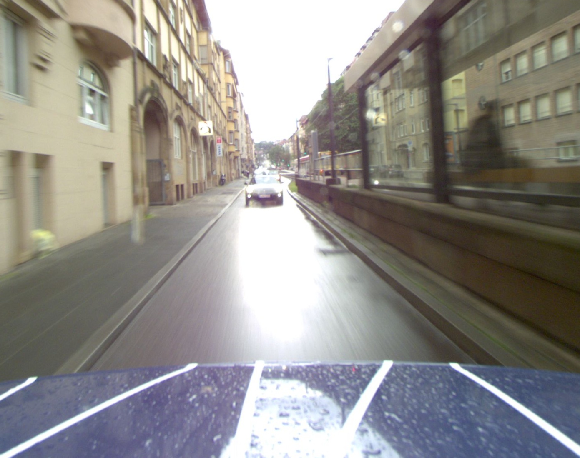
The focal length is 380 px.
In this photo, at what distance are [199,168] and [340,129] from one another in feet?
124

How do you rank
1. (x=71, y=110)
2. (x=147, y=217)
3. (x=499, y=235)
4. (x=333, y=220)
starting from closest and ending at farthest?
(x=499, y=235), (x=71, y=110), (x=333, y=220), (x=147, y=217)

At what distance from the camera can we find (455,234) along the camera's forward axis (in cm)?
418

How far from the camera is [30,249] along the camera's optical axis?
6.67 metres

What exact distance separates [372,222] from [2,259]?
20.5ft

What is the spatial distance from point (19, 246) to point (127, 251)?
1.92 metres

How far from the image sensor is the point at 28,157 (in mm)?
6485

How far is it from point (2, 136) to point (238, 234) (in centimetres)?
565

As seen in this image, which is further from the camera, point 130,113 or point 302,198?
point 302,198

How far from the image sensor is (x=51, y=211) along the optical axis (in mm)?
7331

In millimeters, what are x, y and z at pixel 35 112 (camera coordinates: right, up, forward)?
(-4829, 2181, 6582)

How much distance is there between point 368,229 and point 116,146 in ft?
24.9

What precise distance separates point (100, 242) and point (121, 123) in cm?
410

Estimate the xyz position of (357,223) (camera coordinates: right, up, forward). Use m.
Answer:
(1.49, 0.18, 8.89)

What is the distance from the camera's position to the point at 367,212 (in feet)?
24.6

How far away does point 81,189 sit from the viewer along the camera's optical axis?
8.55 m

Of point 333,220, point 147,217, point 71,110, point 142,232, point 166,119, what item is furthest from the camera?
point 166,119

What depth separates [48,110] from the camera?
7104mm

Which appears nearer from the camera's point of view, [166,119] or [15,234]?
[15,234]

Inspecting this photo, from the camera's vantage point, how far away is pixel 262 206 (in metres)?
16.7

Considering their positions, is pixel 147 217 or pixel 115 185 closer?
pixel 115 185

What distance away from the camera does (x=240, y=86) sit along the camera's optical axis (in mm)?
63123

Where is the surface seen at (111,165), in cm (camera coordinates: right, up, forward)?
(-511, 182, 1032)
